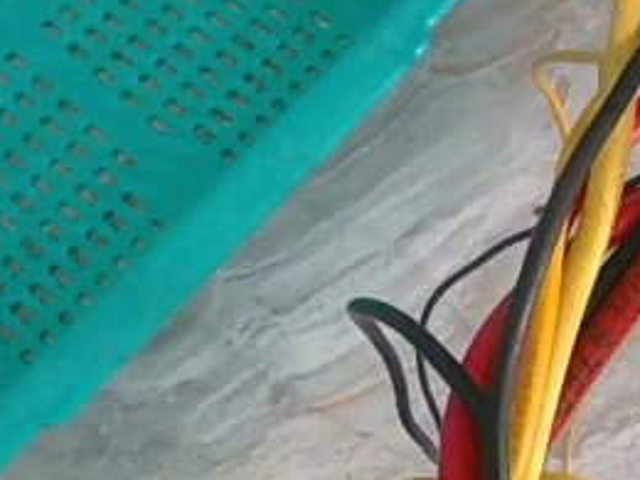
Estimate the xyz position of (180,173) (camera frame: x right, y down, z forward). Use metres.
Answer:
(-0.050, -0.025, 0.367)

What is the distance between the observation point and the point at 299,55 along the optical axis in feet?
1.225

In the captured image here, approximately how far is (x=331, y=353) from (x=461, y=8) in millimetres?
143

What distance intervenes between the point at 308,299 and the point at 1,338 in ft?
0.355

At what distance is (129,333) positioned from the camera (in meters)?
0.251

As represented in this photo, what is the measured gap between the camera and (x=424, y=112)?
14.34 inches

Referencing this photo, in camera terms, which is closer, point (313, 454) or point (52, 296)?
point (313, 454)

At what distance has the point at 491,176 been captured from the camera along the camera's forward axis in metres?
0.355

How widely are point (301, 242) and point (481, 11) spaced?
4.52 inches

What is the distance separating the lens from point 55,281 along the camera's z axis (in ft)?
1.192

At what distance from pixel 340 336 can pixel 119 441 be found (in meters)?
0.083

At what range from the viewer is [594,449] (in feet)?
1.070

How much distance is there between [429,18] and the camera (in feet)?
0.852

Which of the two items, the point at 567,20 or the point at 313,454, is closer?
the point at 313,454

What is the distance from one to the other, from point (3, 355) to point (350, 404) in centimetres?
12.3

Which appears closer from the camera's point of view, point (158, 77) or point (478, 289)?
point (478, 289)

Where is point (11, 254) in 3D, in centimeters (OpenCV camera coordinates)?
(-11.0, 0.5, 36.8)

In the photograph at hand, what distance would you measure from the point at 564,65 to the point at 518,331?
30.5 centimetres

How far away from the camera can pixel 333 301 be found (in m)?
0.352

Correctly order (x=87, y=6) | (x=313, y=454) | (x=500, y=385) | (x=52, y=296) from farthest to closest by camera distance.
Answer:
(x=87, y=6) > (x=52, y=296) > (x=313, y=454) > (x=500, y=385)

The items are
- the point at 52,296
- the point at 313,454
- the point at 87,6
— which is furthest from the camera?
the point at 87,6

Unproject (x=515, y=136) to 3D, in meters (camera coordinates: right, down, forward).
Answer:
(0.074, -0.039, 0.357)

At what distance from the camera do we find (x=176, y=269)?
25.2cm
